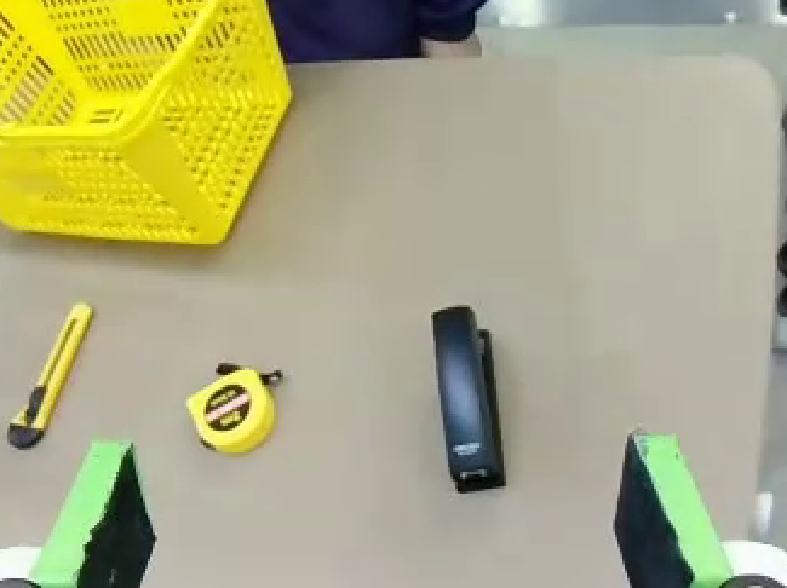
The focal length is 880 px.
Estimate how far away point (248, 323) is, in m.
0.70
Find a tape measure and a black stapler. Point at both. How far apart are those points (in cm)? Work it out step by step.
Tape measure: pixel (233, 410), depth ≈ 63.4 cm
Black stapler: pixel (463, 354), depth ≈ 56.1 cm
Difference across the image ≈ 17.1 cm
Depth difference = 63.4 − 56.1 = 7.3 cm
Straight-line distance = √(difference across the image² + depth difference²) = √(17.1² + 7.3²) = 18.6 cm
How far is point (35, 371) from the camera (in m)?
0.75
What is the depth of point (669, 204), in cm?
64.4
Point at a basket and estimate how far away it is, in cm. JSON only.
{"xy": [88, 148], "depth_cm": 63.5}
